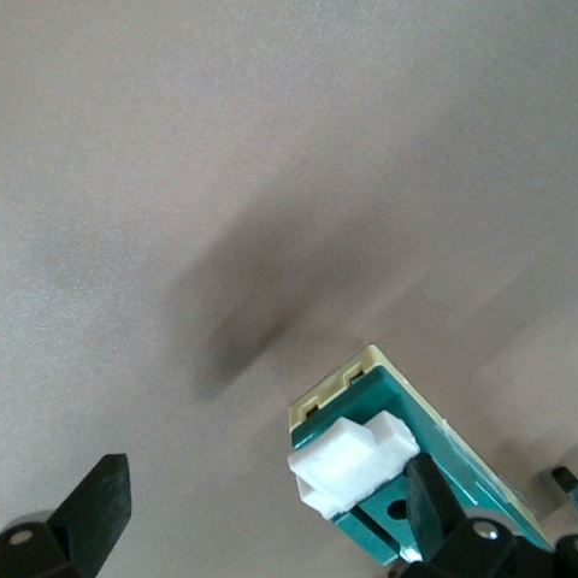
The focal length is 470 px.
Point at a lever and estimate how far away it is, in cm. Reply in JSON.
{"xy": [354, 463], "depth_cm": 14.4}
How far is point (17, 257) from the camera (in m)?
0.164
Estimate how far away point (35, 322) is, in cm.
17.2
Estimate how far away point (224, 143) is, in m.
0.154
